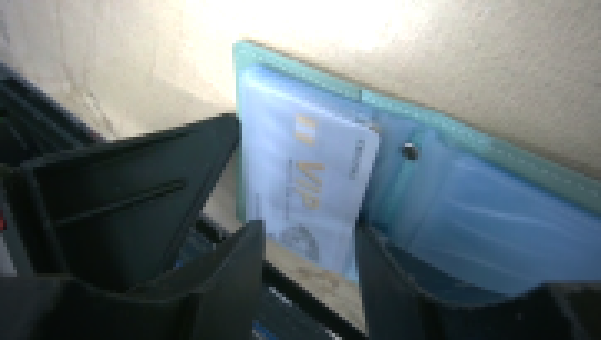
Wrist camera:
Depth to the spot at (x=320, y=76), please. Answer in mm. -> Roughly 124 mm.
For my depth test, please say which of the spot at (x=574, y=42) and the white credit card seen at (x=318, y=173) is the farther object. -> The white credit card seen at (x=318, y=173).
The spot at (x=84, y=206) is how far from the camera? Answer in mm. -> Roughly 135 mm.
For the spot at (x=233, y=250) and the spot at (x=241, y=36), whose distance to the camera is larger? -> The spot at (x=241, y=36).
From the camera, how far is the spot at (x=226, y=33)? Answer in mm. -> Roughly 142 mm.
